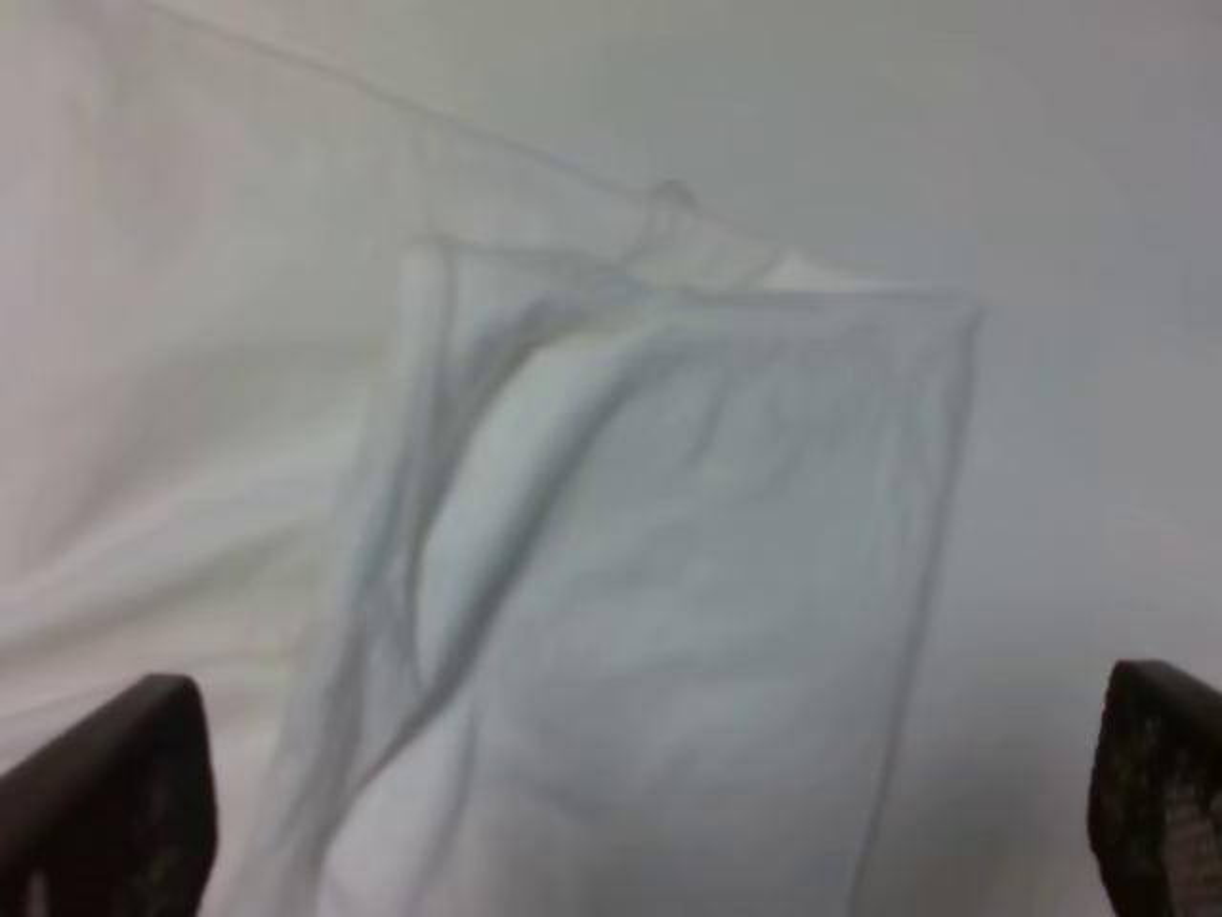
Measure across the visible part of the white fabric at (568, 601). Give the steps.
Actual span: about 17.5 cm
Edge pixels: (345, 551), (902, 676)
Apparent span = sqrt((902 - 345)^2 + (676 - 551)^2) = 571 px
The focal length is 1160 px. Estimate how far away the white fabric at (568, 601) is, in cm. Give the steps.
Depth = focal length * actual span / apparent span = 1160 * 17.5 / 571 = 35.6 cm
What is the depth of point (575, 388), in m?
0.330
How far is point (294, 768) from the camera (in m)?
0.320
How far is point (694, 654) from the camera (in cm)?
34.7
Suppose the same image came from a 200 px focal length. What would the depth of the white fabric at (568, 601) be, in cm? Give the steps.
Depth = focal length * actual span / apparent span = 200 * 17.5 / 571 = 6.1 cm
